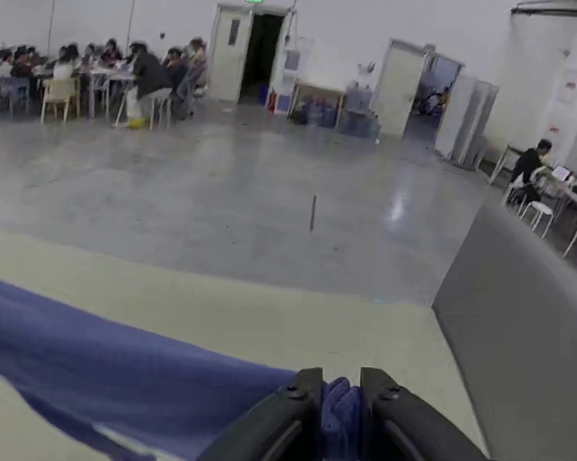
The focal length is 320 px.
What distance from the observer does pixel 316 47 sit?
5.781m

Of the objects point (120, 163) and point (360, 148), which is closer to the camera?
point (120, 163)

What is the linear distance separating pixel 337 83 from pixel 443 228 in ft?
14.247

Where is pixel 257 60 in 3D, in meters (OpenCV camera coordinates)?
(-0.767, -3.631, 6.252)

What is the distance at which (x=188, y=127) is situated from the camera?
4.572 m

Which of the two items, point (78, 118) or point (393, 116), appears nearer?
point (78, 118)

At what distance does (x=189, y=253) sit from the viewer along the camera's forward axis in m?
2.046

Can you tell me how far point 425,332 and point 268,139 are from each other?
4.087 m

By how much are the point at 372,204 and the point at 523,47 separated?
20.012 ft

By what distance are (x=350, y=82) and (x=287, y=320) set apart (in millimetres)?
6238

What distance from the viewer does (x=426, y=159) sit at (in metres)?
5.600

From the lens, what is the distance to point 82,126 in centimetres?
402.5

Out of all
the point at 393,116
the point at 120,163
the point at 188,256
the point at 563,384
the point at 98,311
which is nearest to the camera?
the point at 563,384

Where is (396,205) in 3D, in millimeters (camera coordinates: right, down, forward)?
(1189, -280, 3380)

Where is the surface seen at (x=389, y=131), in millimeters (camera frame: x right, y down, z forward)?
(2174, -2206, 6549)

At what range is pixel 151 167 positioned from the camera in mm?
3141

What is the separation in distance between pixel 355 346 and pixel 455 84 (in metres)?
6.710

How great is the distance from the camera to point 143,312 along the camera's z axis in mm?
922

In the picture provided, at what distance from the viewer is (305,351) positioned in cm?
89.7

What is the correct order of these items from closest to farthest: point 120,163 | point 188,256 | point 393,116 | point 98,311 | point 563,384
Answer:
point 563,384 → point 98,311 → point 188,256 → point 120,163 → point 393,116

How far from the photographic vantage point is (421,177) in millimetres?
4555

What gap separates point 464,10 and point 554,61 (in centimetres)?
264.3
